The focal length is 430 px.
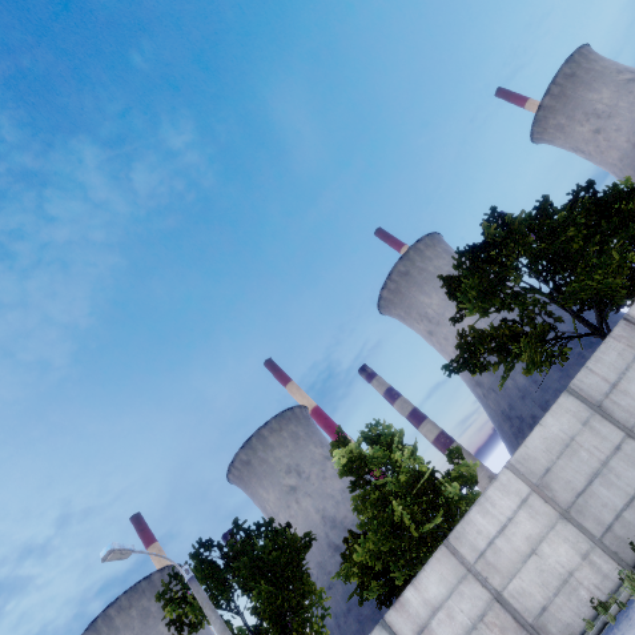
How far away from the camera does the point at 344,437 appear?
1728cm

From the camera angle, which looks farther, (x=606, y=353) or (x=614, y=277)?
(x=614, y=277)

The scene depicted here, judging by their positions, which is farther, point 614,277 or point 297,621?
point 297,621

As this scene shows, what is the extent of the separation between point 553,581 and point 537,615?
0.97m

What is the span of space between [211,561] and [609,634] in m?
13.9

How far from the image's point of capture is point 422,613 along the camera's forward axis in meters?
12.6

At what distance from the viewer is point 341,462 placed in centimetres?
1673

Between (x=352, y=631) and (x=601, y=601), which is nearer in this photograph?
(x=601, y=601)

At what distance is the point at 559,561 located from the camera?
11597mm

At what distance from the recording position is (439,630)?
40.4 feet

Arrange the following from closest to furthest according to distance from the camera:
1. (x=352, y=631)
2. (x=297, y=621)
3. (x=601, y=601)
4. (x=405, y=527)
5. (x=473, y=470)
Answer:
(x=601, y=601) → (x=405, y=527) → (x=473, y=470) → (x=297, y=621) → (x=352, y=631)

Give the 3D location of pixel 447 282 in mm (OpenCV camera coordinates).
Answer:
(5742, -1555, 18015)

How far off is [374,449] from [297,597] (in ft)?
26.2

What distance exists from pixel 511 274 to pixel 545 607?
10218 mm

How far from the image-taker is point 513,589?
1187 centimetres

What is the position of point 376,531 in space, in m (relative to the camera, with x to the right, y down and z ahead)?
(1.98, 6.80, 14.10)

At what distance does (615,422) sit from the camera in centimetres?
1177

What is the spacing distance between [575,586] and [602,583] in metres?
0.65

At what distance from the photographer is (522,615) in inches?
459

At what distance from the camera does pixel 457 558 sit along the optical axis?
12.6 m

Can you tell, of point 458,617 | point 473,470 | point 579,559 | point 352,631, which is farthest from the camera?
point 352,631

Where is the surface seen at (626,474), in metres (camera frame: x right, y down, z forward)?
(8.52, 4.26, 11.44)

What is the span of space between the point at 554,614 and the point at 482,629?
6.34ft
